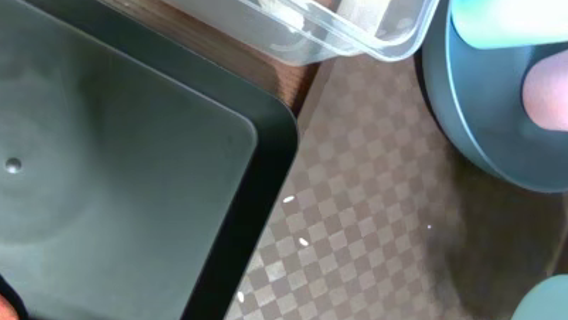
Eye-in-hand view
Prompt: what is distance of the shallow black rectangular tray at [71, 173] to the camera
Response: 251 mm

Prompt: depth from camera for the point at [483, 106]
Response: 371 mm

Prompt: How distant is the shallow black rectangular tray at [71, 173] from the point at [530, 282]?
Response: 375 mm

